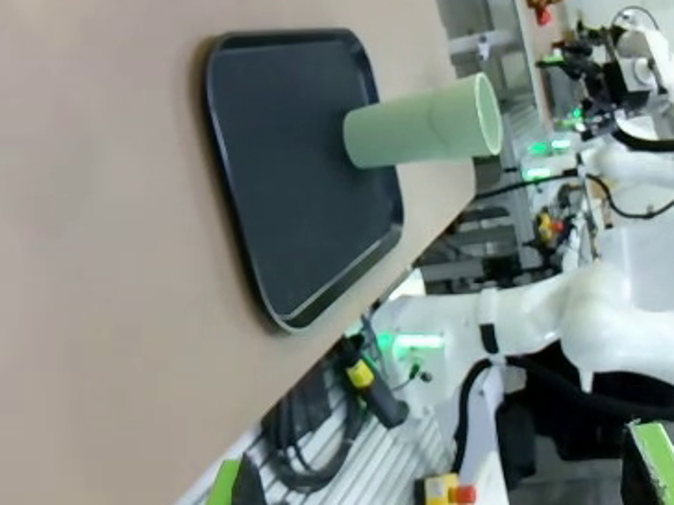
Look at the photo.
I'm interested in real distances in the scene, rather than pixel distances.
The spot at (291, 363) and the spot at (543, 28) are 85.2 inches apart.
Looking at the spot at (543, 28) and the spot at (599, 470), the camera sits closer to the spot at (543, 28).
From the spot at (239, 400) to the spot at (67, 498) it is 7.2 inches.
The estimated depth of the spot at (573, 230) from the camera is 105.4 inches.
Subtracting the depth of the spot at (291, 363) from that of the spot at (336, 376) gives 14.2 inches.
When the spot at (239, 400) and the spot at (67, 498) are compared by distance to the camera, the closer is the spot at (67, 498).
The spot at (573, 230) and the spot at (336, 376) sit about 78.9 inches from each other.
